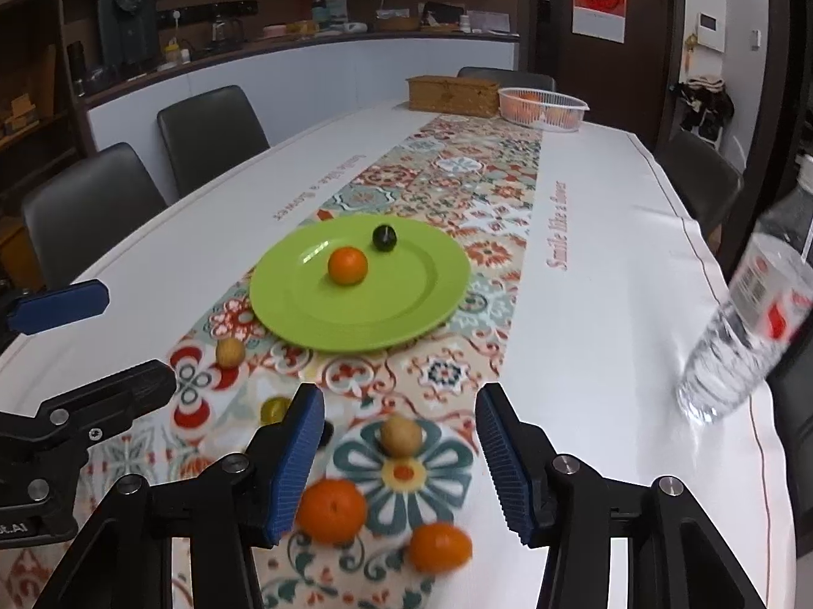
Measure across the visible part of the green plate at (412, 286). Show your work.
Real size ≈ 21.2 cm
Opposite edges: (250, 283), (467, 283)
Size in pixels = 467 - 250 = 217 px
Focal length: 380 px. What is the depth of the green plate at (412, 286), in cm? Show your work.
Depth = focal length * real size / size in pixels = 380 * 21.2 / 217 = 37.1 cm
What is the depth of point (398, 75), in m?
1.84
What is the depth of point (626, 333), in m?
0.31
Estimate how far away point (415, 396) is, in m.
0.28
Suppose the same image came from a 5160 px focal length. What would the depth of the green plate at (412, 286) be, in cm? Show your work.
Depth = focal length * real size / size in pixels = 5160 * 21.2 / 217 = 504.1 cm
